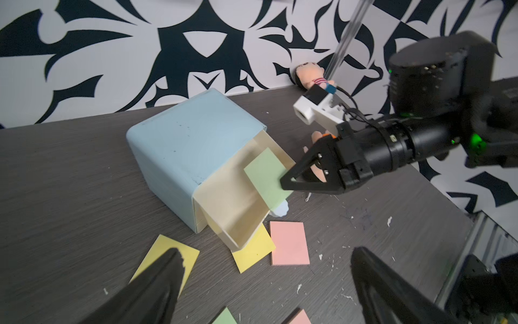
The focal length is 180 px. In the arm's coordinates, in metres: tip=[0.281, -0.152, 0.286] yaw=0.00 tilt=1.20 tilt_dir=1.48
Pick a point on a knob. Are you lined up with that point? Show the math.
Knob: at (280, 211)
Spot straight below the gripper: (225, 304)
Gap right in the picture ≈ 0.057 m
Gap up in the picture ≈ 0.095 m
Picture right, in the arm's axes = (cos(yaw), sin(yaw)) = (cos(0.00), sin(0.00)) = (1.000, 0.000)
Picture up, in the arm's axes = (-sin(yaw), cos(yaw)) = (0.000, 1.000)
Move = gap right × picture right + gap up × picture up = 0.057 × (1.000, 0.000) + 0.095 × (0.000, 1.000) = (0.057, 0.095) m
Target = tip + move = (0.281, -0.152) + (0.057, 0.095) = (0.338, -0.057) m
Distance to move = √(0.057² + 0.095²) = 0.111 m
Lined up (within 0.02 m)? 0.111 ≥ 0.02, so no
